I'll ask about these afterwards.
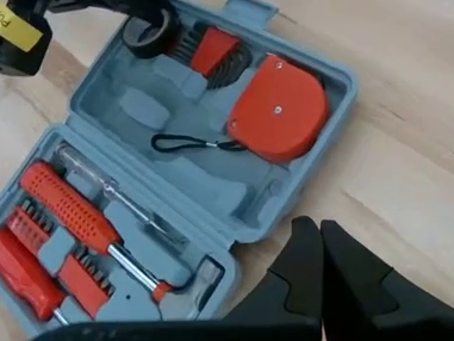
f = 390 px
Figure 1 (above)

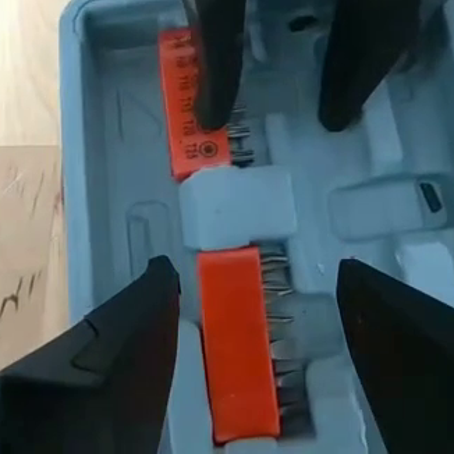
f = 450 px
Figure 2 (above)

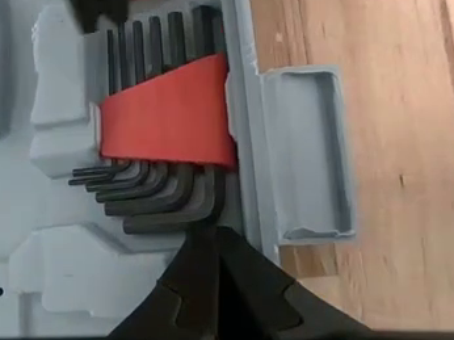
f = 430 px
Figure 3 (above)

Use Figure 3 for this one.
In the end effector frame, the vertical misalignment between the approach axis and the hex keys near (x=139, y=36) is 50mm up.
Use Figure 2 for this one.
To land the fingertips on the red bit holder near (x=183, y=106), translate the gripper 22mm left, 36mm up and 41mm forward.
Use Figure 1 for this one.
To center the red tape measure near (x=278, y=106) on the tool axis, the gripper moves 16mm left and 11mm up.
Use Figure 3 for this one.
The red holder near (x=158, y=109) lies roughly 38mm from the fingertips.
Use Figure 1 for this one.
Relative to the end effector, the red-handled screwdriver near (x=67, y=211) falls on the left.
